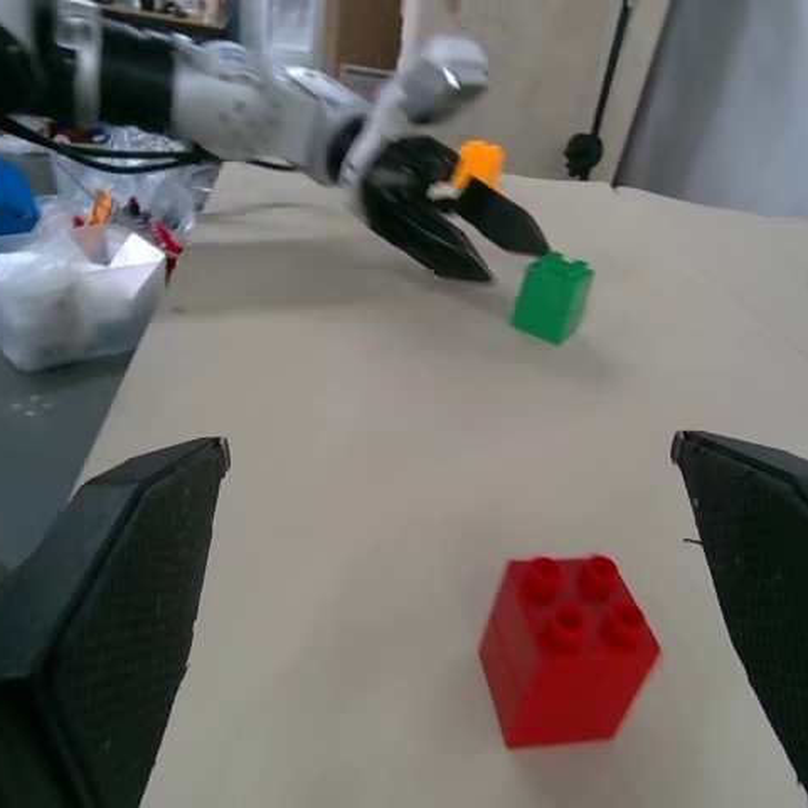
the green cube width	3.6 cm.
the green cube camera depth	36.8 cm.
